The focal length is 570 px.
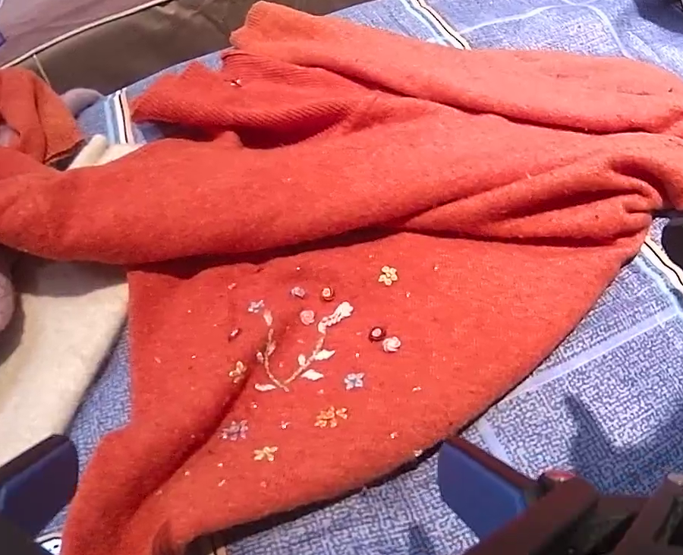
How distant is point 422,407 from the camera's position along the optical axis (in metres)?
0.268

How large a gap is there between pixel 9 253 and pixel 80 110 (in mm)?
218

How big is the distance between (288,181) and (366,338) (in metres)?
0.118

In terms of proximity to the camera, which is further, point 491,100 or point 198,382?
point 491,100

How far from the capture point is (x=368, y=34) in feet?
1.649

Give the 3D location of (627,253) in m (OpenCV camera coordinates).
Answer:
(0.179, -0.016, 0.320)

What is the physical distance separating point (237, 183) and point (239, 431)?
6.36 inches

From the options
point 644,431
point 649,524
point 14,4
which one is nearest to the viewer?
point 649,524

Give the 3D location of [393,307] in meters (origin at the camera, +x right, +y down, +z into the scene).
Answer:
(0.029, 0.016, 0.312)

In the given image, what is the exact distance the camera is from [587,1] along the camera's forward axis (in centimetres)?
51.4

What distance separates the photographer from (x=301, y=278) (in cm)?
33.7

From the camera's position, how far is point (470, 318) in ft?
0.975

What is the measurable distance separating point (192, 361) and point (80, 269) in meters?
0.125

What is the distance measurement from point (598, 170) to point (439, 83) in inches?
6.34

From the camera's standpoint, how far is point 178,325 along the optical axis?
1.084 ft

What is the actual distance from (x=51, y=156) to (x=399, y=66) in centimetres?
31.1

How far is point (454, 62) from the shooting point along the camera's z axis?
461 millimetres

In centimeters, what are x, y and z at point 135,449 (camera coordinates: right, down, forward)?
(-10.0, 8.5, 25.7)

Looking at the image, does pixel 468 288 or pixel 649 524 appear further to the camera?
pixel 468 288

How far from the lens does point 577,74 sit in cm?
43.5

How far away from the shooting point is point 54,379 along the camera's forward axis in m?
0.311

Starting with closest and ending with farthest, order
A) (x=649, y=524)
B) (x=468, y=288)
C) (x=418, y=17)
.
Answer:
(x=649, y=524)
(x=468, y=288)
(x=418, y=17)
